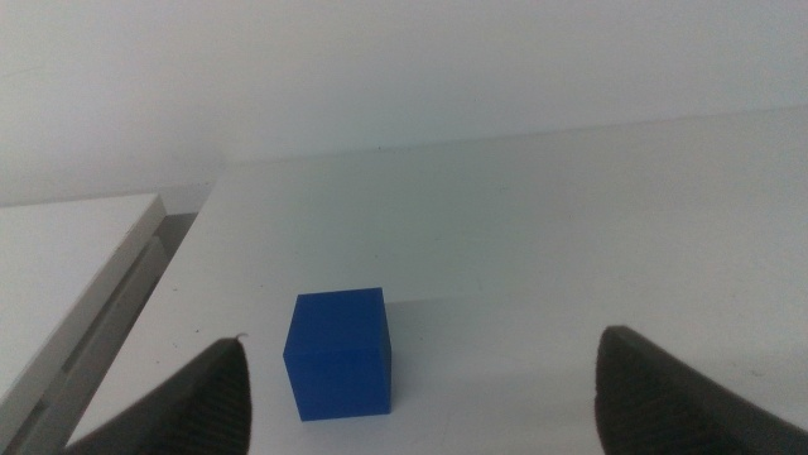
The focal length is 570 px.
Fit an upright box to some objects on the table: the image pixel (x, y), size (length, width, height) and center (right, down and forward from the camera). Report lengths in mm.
blue cube: [337, 353], [52, 44, 54], [-32, 73, 317] mm

